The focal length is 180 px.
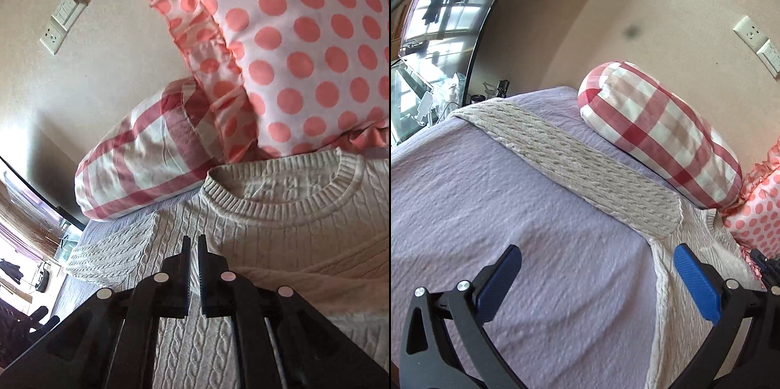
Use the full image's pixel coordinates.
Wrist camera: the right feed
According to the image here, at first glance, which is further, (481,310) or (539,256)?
(539,256)

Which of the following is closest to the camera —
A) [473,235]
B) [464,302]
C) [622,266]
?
[464,302]

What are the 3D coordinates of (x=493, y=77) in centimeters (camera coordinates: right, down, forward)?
(-38.4, -47.4, 56.9)

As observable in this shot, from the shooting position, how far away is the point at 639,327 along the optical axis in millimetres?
159

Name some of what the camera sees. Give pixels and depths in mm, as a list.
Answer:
- checked bolster [659,132]: 302 mm
- lavender blanket [494,194]: 176 mm

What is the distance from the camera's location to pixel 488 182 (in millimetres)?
180

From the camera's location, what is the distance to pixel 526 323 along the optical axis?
0.118m

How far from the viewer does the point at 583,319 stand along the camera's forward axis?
0.463 feet

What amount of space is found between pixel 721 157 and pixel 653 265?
11.74 inches

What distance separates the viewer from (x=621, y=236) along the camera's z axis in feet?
0.738

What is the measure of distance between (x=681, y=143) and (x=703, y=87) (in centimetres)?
22.3

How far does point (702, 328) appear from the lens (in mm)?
182

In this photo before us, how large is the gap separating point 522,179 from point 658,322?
0.233 metres

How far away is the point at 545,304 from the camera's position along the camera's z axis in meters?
0.137

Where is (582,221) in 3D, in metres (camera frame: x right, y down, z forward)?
(-0.004, 0.031, 0.211)

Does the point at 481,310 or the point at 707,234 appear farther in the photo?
the point at 707,234

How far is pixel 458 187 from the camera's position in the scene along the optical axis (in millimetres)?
158

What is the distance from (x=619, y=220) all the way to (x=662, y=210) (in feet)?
0.349
